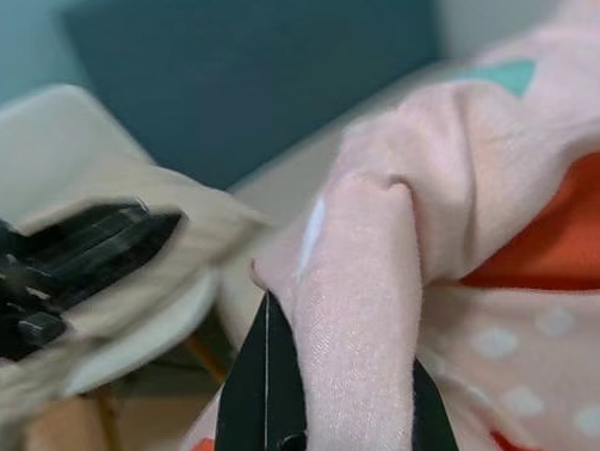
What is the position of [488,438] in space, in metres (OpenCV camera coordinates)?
(0.037, 0.041, 0.096)

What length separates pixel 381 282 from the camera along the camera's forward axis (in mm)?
69

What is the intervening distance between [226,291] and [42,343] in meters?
0.725

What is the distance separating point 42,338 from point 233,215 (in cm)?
78.5

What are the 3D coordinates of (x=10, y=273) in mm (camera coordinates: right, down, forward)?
(-107, 18, 173)

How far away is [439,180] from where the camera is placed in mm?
90

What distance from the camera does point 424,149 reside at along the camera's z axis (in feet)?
0.303

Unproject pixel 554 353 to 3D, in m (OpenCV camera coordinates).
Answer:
(0.052, 0.026, 0.102)

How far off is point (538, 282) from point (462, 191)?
1.30 inches

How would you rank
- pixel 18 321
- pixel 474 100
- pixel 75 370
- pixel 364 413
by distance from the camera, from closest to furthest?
pixel 364 413
pixel 474 100
pixel 18 321
pixel 75 370

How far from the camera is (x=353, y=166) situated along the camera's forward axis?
8.7cm

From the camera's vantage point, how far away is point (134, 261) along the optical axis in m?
0.197

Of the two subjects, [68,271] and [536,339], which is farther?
[68,271]

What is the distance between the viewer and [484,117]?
0.102 m

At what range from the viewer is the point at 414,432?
6.2cm

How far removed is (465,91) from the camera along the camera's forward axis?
0.357 ft

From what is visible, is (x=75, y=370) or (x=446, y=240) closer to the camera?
(x=446, y=240)

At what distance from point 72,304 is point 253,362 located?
136mm

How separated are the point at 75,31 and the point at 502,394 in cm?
99.4

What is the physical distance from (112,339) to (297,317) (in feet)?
2.771

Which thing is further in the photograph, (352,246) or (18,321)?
(18,321)

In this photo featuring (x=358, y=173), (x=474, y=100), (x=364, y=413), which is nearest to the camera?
(x=364, y=413)

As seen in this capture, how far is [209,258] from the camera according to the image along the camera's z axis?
898 millimetres
